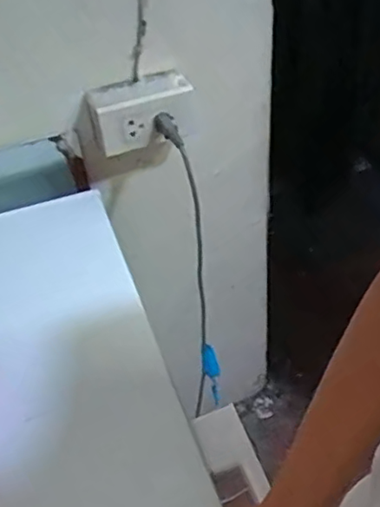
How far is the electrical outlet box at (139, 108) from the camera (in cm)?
73.9
